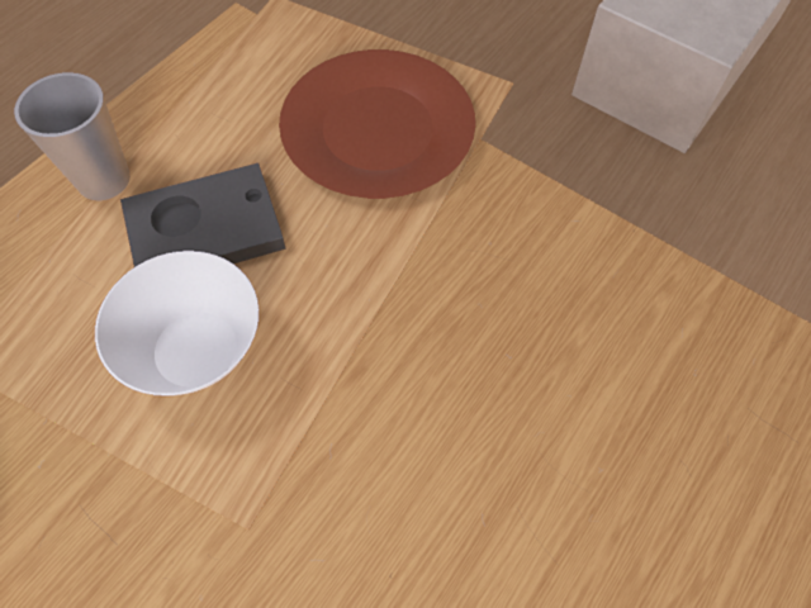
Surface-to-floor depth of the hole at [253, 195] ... 0.8 cm
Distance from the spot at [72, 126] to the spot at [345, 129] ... 24.3 cm
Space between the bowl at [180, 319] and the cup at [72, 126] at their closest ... 11.7 cm
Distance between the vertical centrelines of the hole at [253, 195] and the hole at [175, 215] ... 6.9 cm
